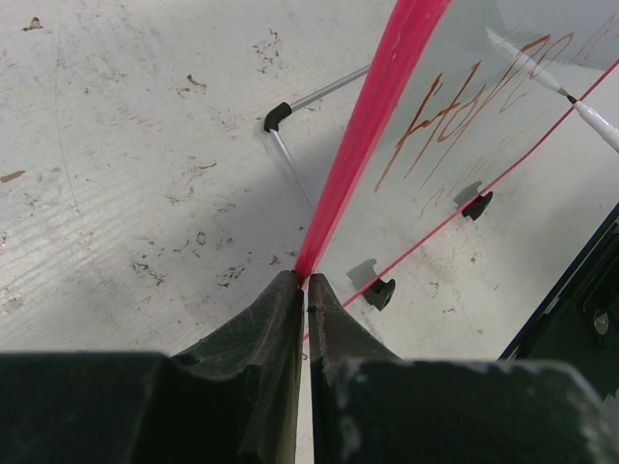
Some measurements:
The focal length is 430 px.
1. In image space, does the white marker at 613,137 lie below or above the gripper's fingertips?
above
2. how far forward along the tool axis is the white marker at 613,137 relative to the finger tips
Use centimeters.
14.7 centimeters
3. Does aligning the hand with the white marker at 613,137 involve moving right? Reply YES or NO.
YES
